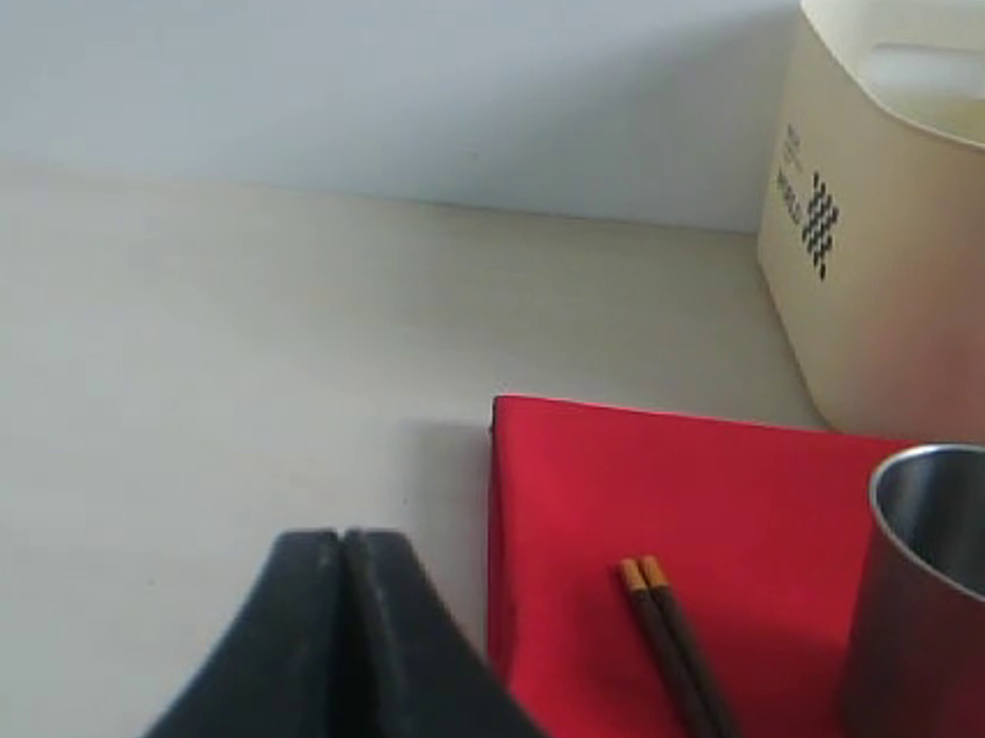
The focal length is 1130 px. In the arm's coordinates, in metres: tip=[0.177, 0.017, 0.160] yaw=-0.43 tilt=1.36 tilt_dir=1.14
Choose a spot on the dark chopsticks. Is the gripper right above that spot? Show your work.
Dark chopsticks: at (717, 734)
Where the gripper would land: below the image
Offset right in the image ≈ 0.111 m
Offset up in the image ≈ 0.129 m
Image right, in the arm's axes = (cos(yaw), sin(yaw)) = (cos(-0.43), sin(-0.43)) = (0.909, -0.417)
Image up, in the arm's axes = (-sin(yaw), cos(yaw)) = (0.417, 0.909)
Move = offset right * image right + offset up * image up = 0.111 * (0.909, -0.417) + 0.129 * (0.417, 0.909) = (0.155, 0.071) m
New position = tip + move = (0.177, 0.017) + (0.155, 0.071) = (0.332, 0.088) m
Distance to move = sqrt(0.155^2 + 0.071^2) = 0.170 m
Lined up (within 0.02 m)? 0.170 >= 0.02, so no
